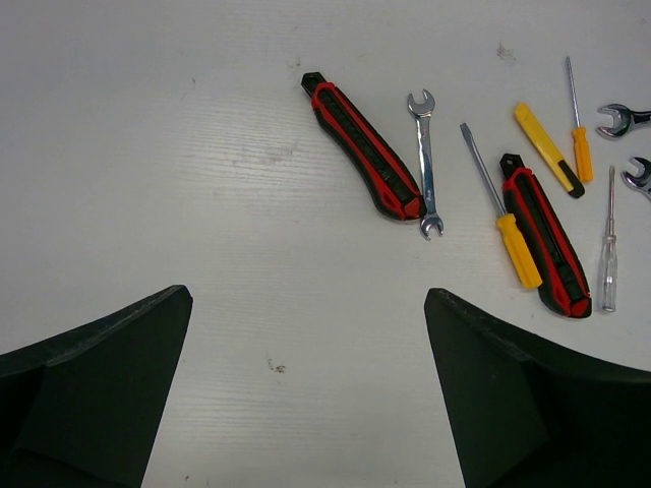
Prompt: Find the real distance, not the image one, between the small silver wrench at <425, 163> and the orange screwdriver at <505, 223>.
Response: ~3.5 inches

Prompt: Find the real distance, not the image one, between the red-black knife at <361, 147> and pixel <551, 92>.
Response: ~7.6 inches

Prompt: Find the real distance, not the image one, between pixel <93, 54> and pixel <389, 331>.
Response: ~14.3 inches

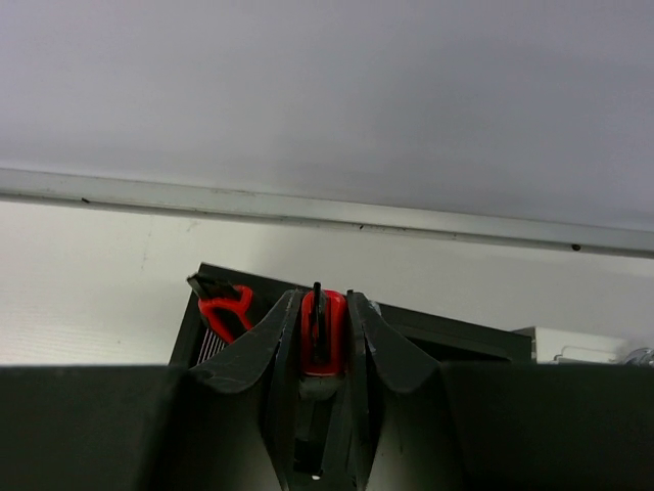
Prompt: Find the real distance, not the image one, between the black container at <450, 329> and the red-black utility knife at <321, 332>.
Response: ~4.8 inches

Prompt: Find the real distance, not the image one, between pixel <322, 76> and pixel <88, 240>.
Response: ~9.7 inches

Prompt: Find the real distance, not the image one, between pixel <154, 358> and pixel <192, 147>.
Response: ~6.7 inches

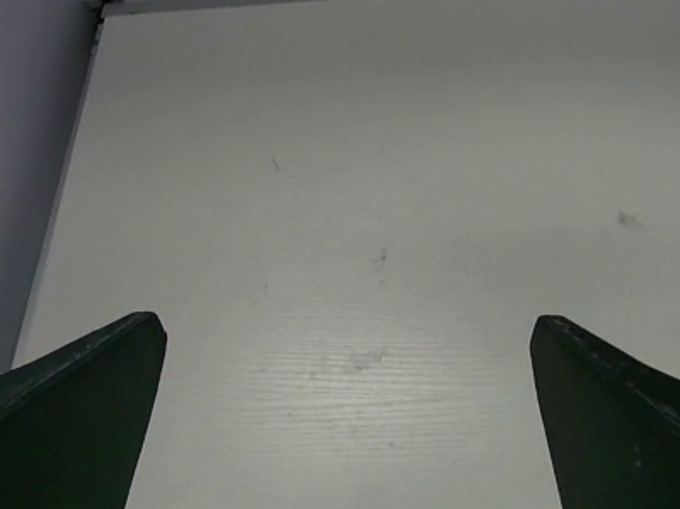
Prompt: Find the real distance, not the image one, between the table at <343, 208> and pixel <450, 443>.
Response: ~8.1 inches

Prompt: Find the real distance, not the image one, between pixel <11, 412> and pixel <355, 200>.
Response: ~18.6 inches

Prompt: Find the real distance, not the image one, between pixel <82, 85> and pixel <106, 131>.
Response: ~5.2 inches

